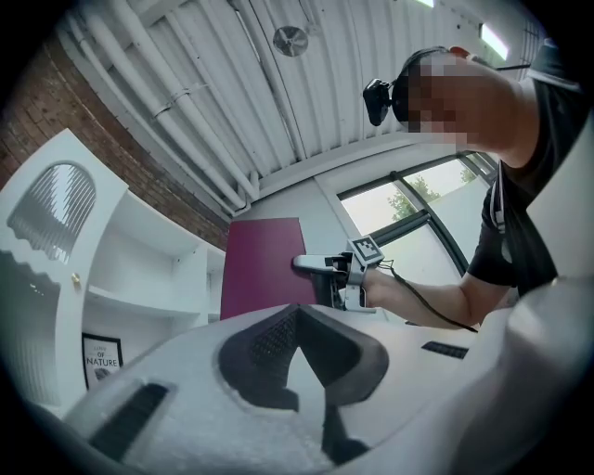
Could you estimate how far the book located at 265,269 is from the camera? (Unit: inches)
Roughly 9.9 inches from the viewpoint.
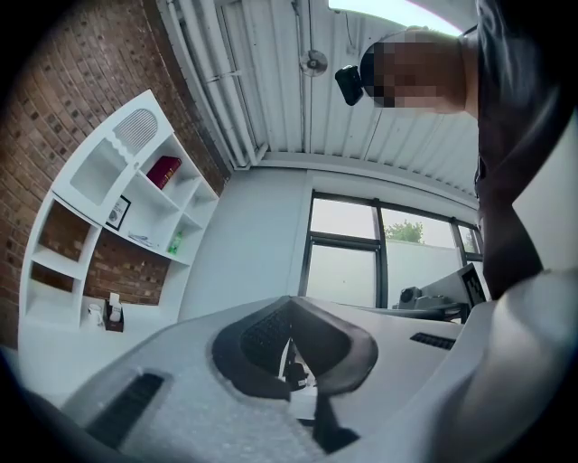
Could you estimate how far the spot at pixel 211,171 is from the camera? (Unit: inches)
Roughly 54.9 inches from the viewpoint.
